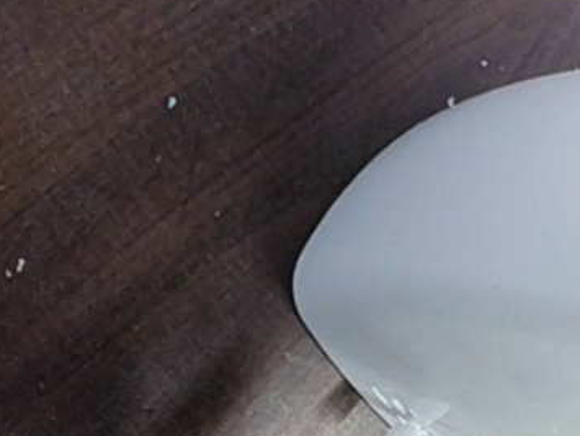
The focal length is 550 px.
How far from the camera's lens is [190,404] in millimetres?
130

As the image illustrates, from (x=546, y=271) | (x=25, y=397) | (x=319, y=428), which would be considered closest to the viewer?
(x=546, y=271)

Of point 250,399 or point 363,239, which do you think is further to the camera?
point 250,399

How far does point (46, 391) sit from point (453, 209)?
0.328 ft

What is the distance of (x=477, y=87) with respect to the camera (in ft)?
0.548

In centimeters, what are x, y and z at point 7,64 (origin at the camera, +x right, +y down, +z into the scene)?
(-7.1, -3.7, 12.2)

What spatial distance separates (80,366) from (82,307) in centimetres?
1.4

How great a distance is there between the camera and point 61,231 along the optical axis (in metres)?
0.123

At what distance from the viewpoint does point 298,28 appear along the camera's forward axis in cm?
14.8

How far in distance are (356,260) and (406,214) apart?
0.046ft

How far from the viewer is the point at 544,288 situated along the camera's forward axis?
73 mm

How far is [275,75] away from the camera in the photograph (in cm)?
14.4

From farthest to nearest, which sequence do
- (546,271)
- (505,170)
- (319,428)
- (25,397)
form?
(319,428) > (25,397) > (505,170) > (546,271)

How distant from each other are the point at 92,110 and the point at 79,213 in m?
0.025

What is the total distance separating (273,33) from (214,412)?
0.331 ft

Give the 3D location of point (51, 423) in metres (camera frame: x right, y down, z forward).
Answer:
(-0.058, 0.049, 0.118)

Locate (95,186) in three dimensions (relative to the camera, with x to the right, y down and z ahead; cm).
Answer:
(-4.7, -0.7, 12.7)

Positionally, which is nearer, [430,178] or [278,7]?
[430,178]

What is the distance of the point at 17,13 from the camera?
4.84 inches

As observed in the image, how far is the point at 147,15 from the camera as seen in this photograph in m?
0.134

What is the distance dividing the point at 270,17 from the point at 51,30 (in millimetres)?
59

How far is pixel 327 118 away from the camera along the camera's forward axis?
148 mm
